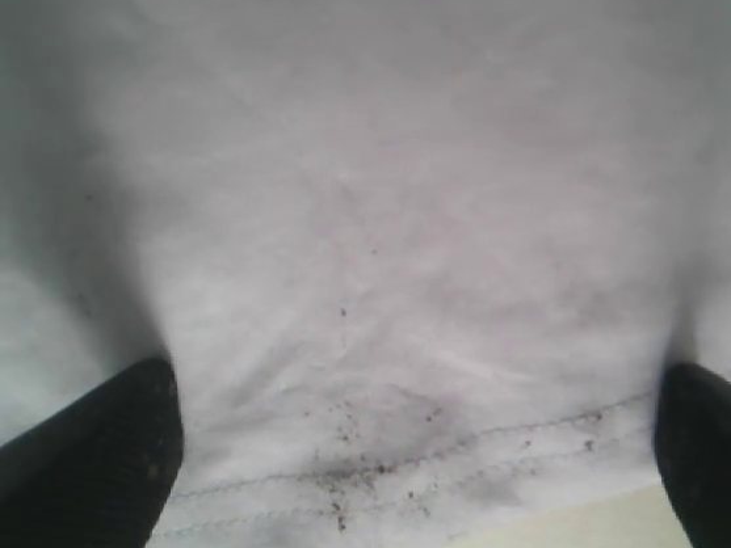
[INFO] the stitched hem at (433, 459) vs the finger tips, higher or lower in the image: lower
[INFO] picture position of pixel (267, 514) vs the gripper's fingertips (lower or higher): lower
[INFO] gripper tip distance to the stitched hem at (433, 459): 0.4 in
